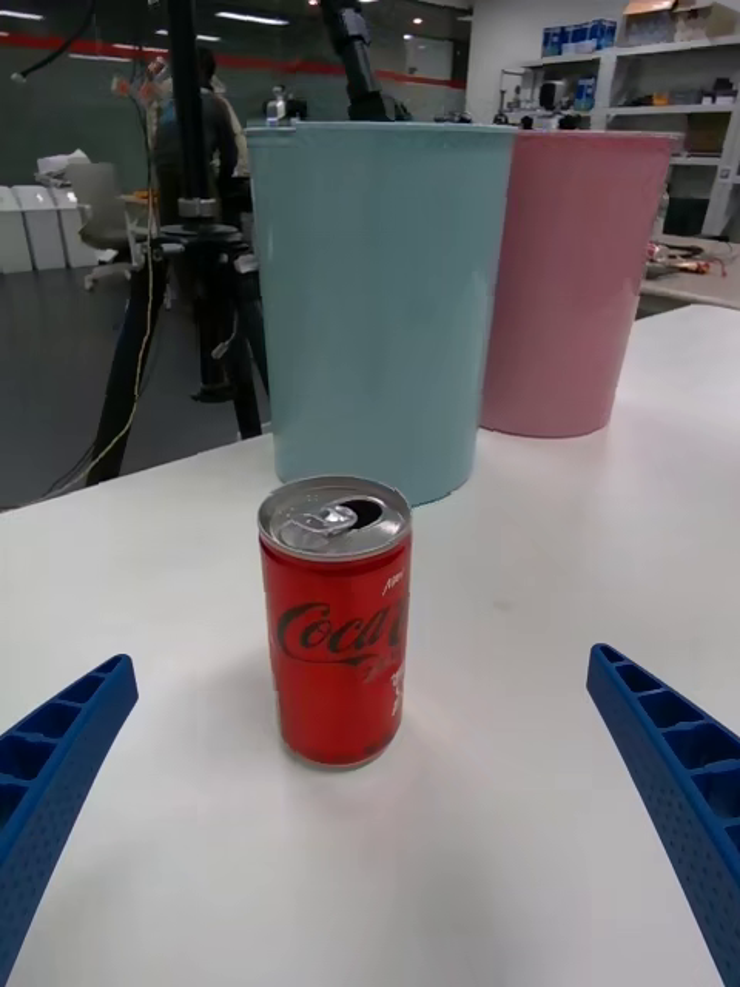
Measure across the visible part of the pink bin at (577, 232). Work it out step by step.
Actual size ≈ 21.8 cm
Edge pixels: (552, 436), (595, 132)
Apparent size = sqrt((595 - 552)^2 + (436 - 132)^2) = 307 px
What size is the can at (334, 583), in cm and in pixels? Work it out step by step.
Actual size ≈ 10.9 cm
Edge pixels: (334, 477), (334, 765)
Apparent size = 765 - 477 = 288 px
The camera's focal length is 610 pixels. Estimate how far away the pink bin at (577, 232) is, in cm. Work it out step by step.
Depth = focal length * actual size / apparent size = 610 * 21.8 / 307 = 43.3 cm
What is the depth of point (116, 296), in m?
4.955
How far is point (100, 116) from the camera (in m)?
5.767
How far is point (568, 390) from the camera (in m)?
0.484
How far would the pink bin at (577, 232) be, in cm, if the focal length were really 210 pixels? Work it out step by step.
Depth = focal length * actual size / apparent size = 210 * 21.8 / 307 = 14.9 cm
